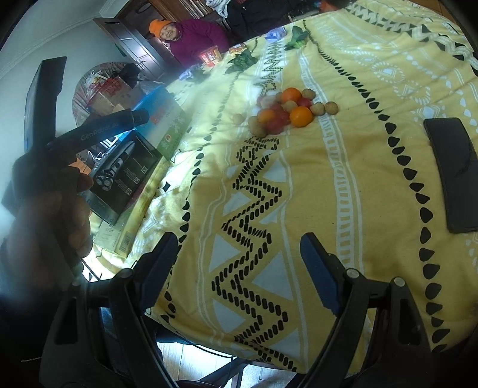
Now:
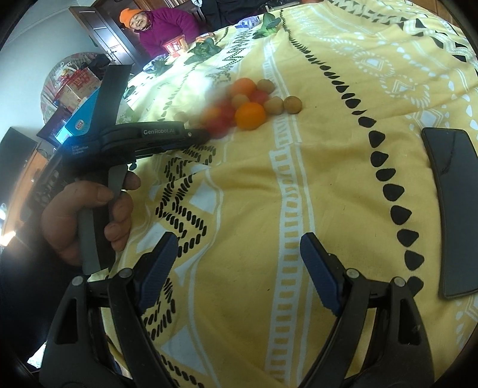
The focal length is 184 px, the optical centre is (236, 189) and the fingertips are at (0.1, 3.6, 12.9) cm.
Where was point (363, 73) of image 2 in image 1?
[380, 82]
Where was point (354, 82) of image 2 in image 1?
[374, 89]
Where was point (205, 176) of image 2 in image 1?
[279, 155]
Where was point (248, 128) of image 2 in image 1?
[299, 125]
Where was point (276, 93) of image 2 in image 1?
[317, 99]
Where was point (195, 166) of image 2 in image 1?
[266, 151]
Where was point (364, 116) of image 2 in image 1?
[382, 113]
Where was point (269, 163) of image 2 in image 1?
[323, 145]
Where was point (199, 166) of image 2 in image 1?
[269, 151]
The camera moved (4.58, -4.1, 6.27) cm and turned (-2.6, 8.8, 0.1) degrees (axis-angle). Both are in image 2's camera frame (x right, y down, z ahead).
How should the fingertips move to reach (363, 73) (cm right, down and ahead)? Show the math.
Same point in image 1: (380, 82)
Lens distortion: too large to triangulate
Depth: about 16.9 cm
Right of the camera: about 17.5 cm
Down from the camera: about -16.1 cm
Offset = (right, down, depth) - fingertips = (17.5, -16.1, 16.9) - (0.1, 3.6, 12.9) = (17.4, -19.7, 4.0) cm
Between the fingers? no
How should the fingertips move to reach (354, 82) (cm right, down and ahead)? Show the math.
Same point in image 1: (374, 89)
Lens distortion: too large to triangulate
Depth: about 16.6 cm
Right of the camera: about 14.9 cm
Down from the camera: about -13.6 cm
Offset = (right, down, depth) - fingertips = (14.9, -13.6, 16.6) - (0.1, 3.6, 12.9) = (14.8, -17.2, 3.7) cm
Between the fingers? no
